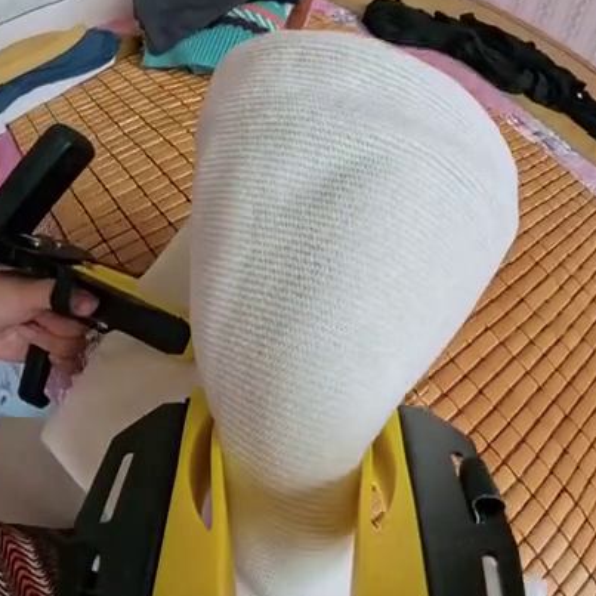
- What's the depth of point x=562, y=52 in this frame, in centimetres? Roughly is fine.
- Approximately 138 centimetres.
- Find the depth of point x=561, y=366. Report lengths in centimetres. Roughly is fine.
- It's roughly 52 centimetres from the lens.
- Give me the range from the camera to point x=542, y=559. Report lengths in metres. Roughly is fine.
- I'd estimate 0.36 metres.
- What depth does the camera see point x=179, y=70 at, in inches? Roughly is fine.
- It's roughly 33 inches from the lens.
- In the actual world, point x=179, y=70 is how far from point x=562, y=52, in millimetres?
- Around 1525 millimetres, point to point.
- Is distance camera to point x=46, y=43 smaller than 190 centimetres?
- Yep
